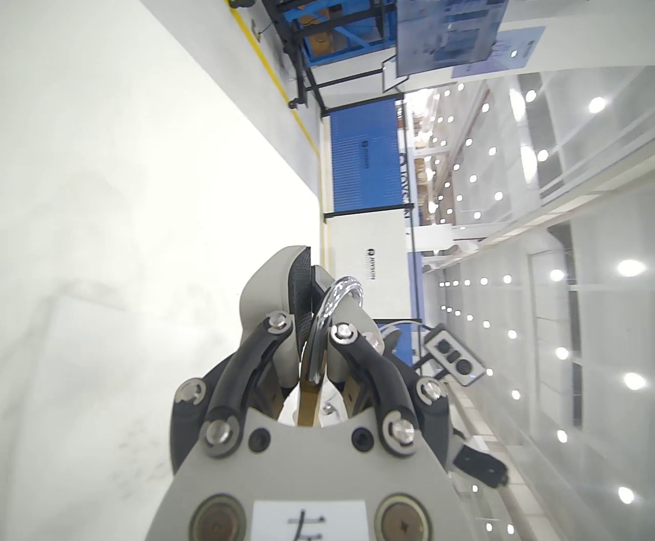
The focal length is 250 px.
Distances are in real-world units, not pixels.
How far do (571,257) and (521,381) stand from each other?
2.903 m

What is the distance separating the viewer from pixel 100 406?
0.537ft

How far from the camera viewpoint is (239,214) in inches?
13.38

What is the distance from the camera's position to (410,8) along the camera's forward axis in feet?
5.473

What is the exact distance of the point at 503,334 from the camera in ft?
19.050

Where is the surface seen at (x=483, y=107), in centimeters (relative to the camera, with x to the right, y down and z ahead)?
(375.5, -368.9, 530.5)

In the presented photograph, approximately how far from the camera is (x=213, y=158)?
287 millimetres

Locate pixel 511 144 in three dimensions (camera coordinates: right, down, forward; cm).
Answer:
(391.2, -253.9, 470.9)

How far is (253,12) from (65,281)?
8.175ft

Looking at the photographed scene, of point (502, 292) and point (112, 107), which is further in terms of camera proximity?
point (502, 292)

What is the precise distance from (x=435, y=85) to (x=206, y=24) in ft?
9.564

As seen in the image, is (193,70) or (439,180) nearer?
(193,70)

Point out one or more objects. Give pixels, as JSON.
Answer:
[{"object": "silver shackle", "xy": [324, 319]}]

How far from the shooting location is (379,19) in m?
1.799

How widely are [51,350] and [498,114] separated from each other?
711.0 centimetres

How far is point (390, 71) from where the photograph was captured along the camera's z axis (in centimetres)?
240.4

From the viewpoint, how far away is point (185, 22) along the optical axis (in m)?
1.104

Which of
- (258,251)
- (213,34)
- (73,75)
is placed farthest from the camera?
(213,34)
